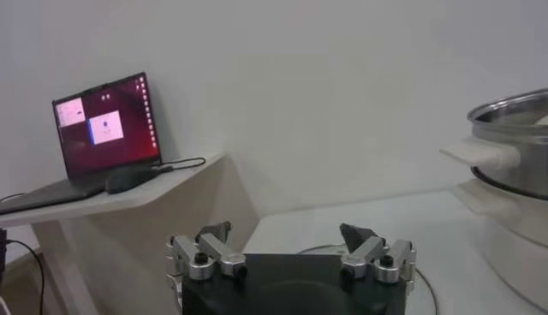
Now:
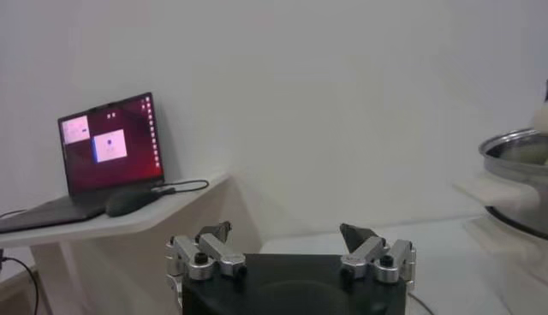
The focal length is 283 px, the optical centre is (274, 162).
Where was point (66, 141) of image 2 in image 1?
[61, 124]
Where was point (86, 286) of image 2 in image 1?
[90, 266]
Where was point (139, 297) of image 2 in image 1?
[142, 275]
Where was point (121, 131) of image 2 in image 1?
[116, 112]
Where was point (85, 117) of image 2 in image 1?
[79, 99]
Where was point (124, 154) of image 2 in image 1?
[121, 135]
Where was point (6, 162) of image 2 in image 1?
[2, 147]
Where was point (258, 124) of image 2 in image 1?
[253, 102]
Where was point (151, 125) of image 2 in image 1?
[147, 105]
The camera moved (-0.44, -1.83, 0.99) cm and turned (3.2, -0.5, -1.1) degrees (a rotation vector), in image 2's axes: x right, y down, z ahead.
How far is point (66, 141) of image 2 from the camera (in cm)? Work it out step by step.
Same point in image 1: (61, 124)
Lens distortion: small
With the camera's turn undone = (61, 124) rotated by (-3.2, 0.5, 1.1) degrees = (67, 136)
Parallax in y = 136 − 141 = -5 px, too small to triangulate
Depth ≈ 95.4 cm
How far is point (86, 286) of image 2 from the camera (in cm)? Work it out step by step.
Same point in image 1: (90, 266)
Lens distortion: small
With the camera's turn undone = (90, 266) rotated by (-3.2, 0.5, 1.1) degrees = (87, 280)
Parallax in y = 280 − 286 = -6 px, too small to triangulate
Depth ≈ 101.2 cm
